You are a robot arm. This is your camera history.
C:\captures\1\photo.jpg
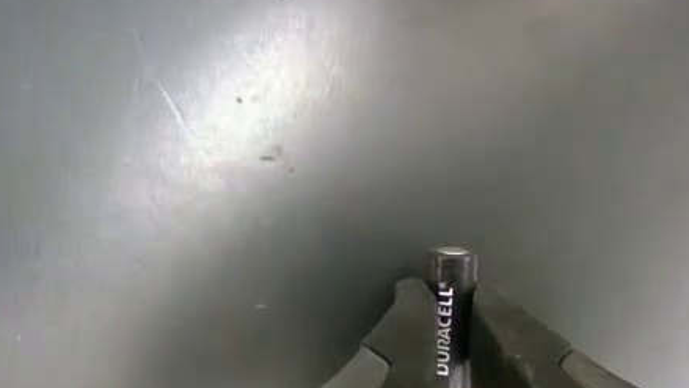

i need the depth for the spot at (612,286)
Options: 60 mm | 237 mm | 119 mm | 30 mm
119 mm
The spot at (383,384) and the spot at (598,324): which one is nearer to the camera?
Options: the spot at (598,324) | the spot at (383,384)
the spot at (383,384)
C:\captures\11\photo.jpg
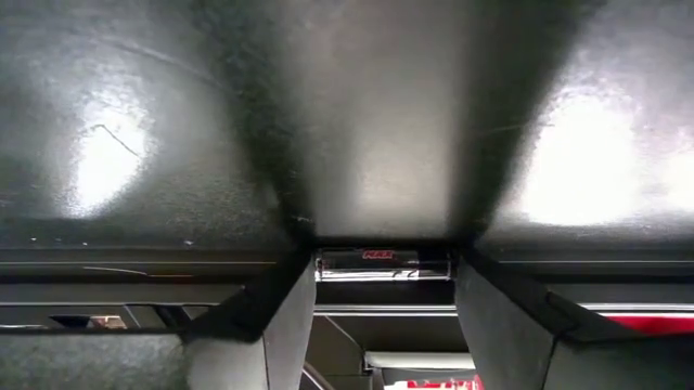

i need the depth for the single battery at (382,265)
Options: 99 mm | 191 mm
99 mm
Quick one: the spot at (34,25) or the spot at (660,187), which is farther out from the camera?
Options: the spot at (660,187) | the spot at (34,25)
the spot at (660,187)
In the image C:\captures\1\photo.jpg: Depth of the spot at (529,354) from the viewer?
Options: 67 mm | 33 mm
67 mm
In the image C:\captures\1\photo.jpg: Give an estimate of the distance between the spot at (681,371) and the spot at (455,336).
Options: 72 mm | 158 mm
72 mm
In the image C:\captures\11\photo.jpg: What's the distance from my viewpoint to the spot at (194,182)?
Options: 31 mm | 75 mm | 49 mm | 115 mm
75 mm
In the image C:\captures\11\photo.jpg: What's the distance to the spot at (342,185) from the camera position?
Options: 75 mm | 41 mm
75 mm
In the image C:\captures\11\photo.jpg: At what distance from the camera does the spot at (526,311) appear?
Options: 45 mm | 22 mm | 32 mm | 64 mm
64 mm
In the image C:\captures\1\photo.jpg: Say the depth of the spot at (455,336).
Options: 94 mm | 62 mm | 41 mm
94 mm
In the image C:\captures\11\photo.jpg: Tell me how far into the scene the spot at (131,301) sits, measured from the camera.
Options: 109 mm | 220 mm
109 mm
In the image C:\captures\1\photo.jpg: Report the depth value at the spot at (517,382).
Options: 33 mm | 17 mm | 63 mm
63 mm
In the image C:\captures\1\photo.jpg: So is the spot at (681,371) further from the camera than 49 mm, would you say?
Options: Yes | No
Yes
